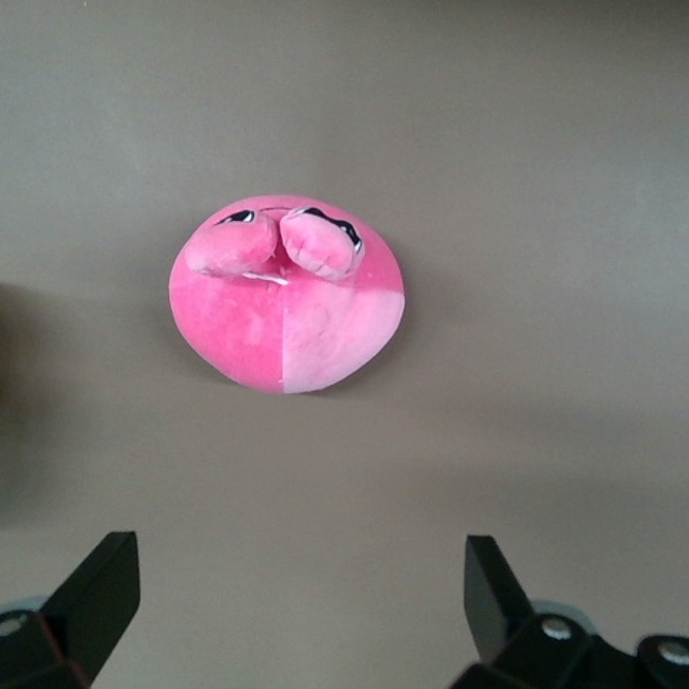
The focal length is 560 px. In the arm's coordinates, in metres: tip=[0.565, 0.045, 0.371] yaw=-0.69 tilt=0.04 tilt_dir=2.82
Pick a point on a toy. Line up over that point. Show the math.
Toy: pixel (286, 287)
Going straight down, the gripper lands at: (340, 374)
Offset right in the picture: about -0.033 m
Offset up in the picture: about 0.071 m
Picture right, in the arm's axes = (cos(yaw), sin(yaw)) = (cos(-0.69), sin(-0.69)) = (0.771, -0.637)
Picture up, in the arm's axes = (-sin(yaw), cos(yaw)) = (0.637, 0.771)
Move = offset right * picture right + offset up * picture up = -0.033 * (0.771, -0.637) + 0.071 * (0.637, 0.771) = (0.020, 0.076) m
Target = tip + move = (0.565, 0.045) + (0.020, 0.076) = (0.585, 0.121) m
Length of the move = sqrt(0.020^2 + 0.076^2) = 0.079 m
Lined up before the move (within 0.02 m)? 0.079 >= 0.02, so no
